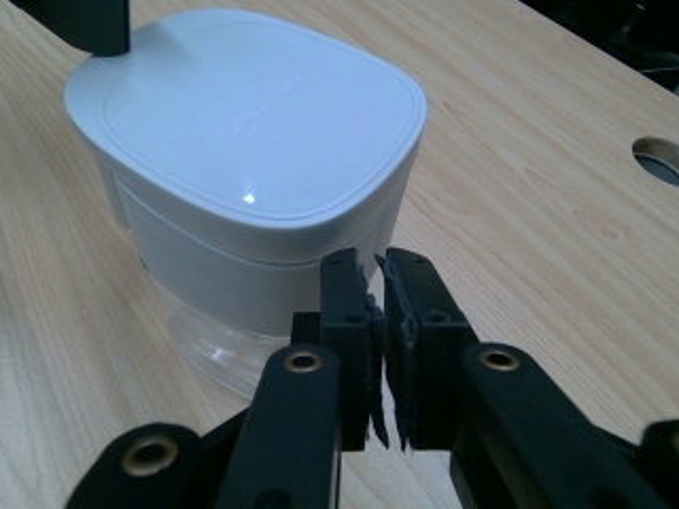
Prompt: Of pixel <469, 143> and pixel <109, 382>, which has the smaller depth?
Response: Pixel <109, 382>.

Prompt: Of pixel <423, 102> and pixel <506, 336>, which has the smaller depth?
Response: Pixel <423, 102>.

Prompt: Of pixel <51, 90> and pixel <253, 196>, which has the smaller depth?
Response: Pixel <253, 196>.

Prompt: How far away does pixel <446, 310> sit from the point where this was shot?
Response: About 0.079 metres.

